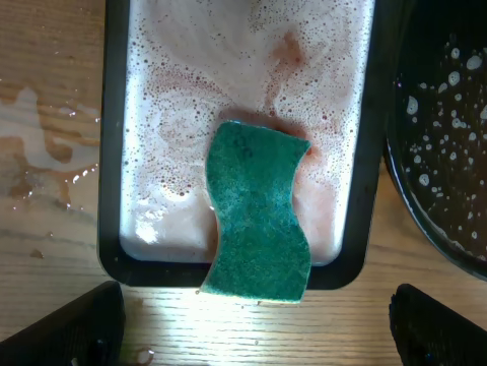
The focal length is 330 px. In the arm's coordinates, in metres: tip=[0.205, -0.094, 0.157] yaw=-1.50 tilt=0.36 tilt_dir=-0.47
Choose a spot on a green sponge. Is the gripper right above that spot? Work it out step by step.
Green sponge: at (258, 212)
Going straight down, the gripper lands at: (219, 203)
Gap right in the image ~ 0.026 m
Gap up in the image ~ -0.006 m
Image right, in the arm's axes = (cos(yaw), sin(yaw)) = (cos(-1.50), sin(-1.50)) = (0.071, -0.997)
Image up, in the arm's axes = (-sin(yaw), cos(yaw)) = (0.997, 0.071)
Move = gap right * image right + gap up * image up = 0.026 * (0.071, -0.997) + (-0.006) * (0.997, 0.071) = (-0.004, -0.026) m
New position = tip + move = (0.205, -0.094) + (-0.004, -0.026) = (0.201, -0.120) m
Length of the move = sqrt((-0.004)**2 + (-0.026)**2) = 0.026 m
Lined up (within 0.02 m)? 0.026 >= 0.02, so no
